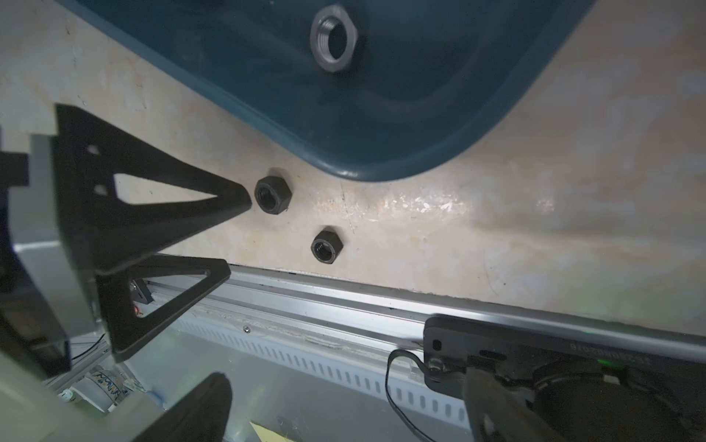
is the black nut located at [273, 194] down or up from the silver metal nut located at [332, 16] in the photo? one word answer
Answer: down
Which lateral direction should the end effector move to get clear of the black nut located at [273, 194]?
Answer: right
For the black nut located at [273, 194] to reach the silver metal nut located at [332, 16], which depth direction relative to the camera is needed: farther or closer?
Answer: closer
